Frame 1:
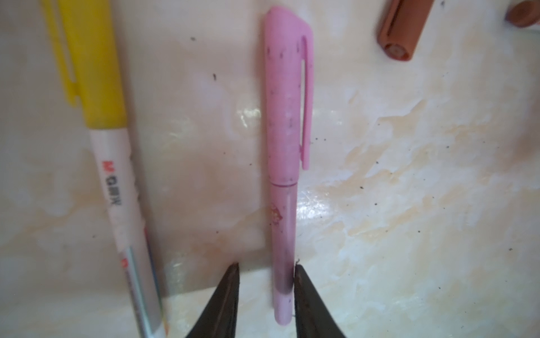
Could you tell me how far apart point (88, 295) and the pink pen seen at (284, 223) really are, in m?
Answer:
approximately 0.090 m
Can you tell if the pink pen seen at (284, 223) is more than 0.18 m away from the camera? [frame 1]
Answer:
no
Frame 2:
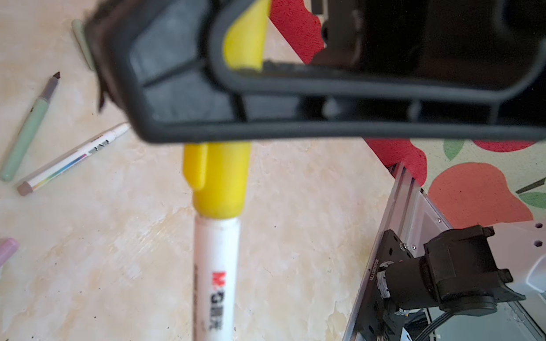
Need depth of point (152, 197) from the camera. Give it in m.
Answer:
approximately 0.287 m
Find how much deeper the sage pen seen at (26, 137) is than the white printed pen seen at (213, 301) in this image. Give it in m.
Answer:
approximately 0.154 m
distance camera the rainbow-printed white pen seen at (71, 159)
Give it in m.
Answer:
approximately 0.237 m
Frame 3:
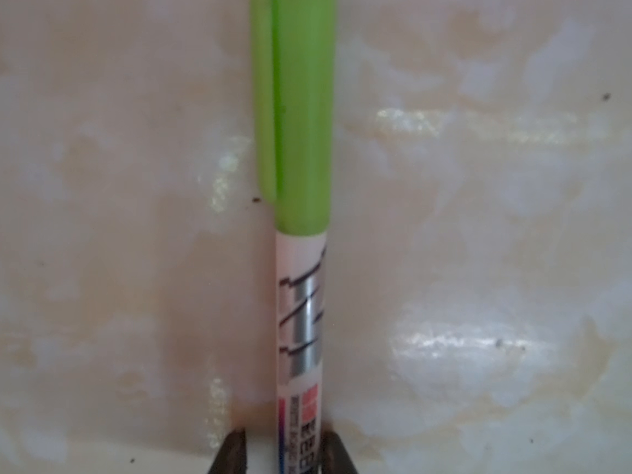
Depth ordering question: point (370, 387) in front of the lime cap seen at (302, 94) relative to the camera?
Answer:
no
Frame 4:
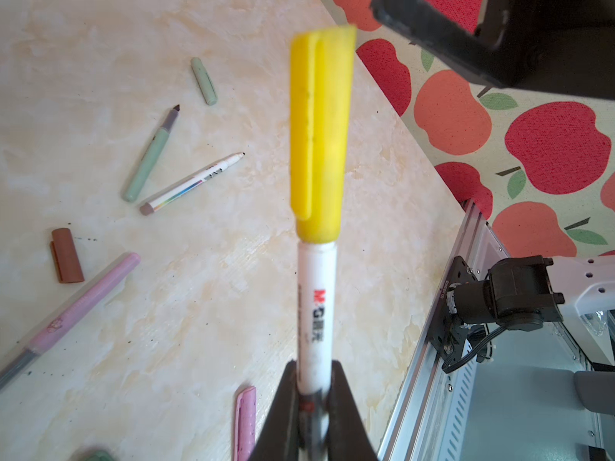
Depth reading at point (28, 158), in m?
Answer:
approximately 0.214 m
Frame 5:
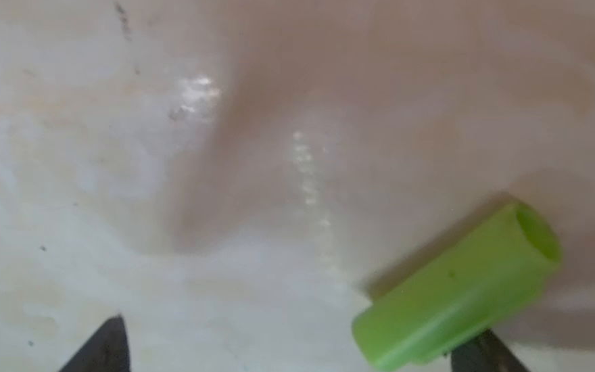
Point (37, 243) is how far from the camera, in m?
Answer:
approximately 0.124 m
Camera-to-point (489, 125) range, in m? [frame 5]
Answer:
approximately 0.071 m
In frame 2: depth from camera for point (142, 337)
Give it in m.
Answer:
approximately 0.225 m
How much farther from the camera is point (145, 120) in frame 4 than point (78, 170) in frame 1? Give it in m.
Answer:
0.205 m
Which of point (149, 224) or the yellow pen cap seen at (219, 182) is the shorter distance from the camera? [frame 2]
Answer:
the yellow pen cap seen at (219, 182)
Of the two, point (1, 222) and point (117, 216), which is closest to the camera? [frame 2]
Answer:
point (1, 222)
